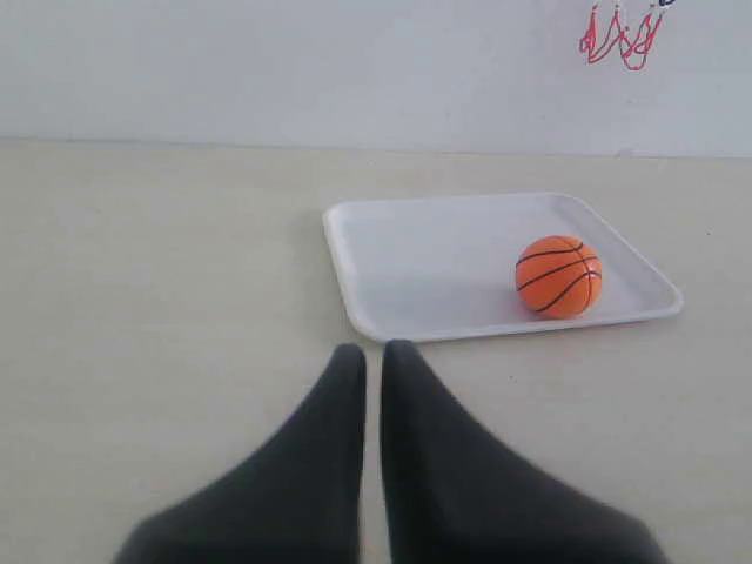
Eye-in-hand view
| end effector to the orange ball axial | 27.4 cm. |
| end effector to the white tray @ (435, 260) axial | 35.4 cm. |
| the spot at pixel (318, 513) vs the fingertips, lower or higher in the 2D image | Lower. |
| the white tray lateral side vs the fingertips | Right. |
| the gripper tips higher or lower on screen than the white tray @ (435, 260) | Lower. |
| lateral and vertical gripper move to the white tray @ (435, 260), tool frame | Right: 5.0 cm, then down: 10.2 cm. |
